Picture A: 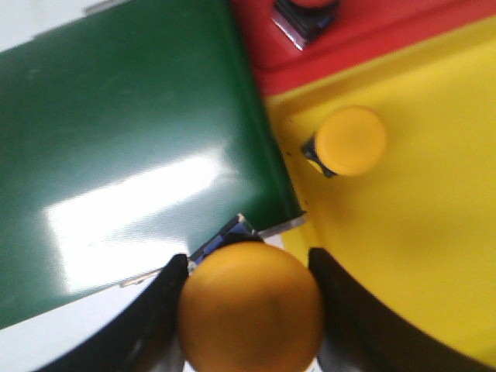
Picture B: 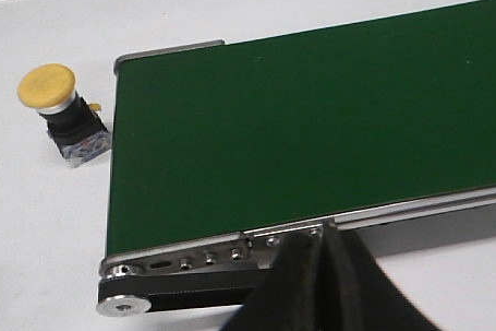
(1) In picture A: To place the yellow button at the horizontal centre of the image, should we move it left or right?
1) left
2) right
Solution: 1) left
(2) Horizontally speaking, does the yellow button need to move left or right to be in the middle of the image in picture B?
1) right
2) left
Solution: 1) right
